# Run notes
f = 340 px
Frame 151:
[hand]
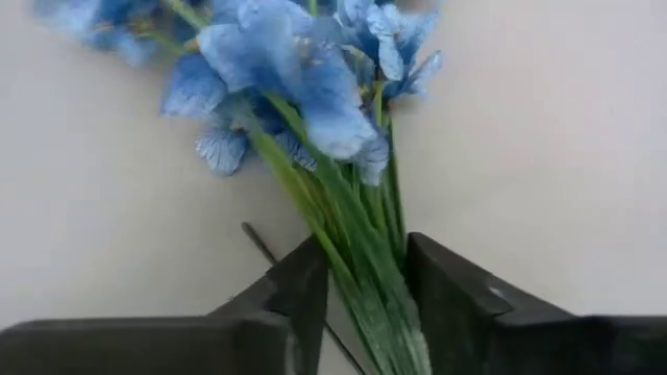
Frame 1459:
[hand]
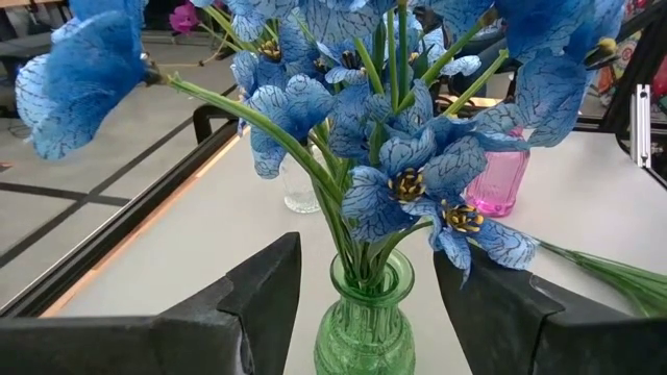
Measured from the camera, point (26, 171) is 2306 mm away.
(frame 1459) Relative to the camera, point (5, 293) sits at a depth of 1479 mm.
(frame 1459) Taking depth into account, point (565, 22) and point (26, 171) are 3132 mm apart.
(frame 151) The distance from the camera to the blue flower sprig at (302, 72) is 93 mm.
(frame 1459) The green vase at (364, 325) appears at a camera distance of 209 mm.
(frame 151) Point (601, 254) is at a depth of 144 mm.
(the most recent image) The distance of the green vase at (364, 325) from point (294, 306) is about 128 mm.
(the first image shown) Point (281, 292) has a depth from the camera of 67 mm.
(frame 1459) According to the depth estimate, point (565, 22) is 71 mm from the camera.
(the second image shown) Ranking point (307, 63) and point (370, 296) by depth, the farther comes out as point (370, 296).
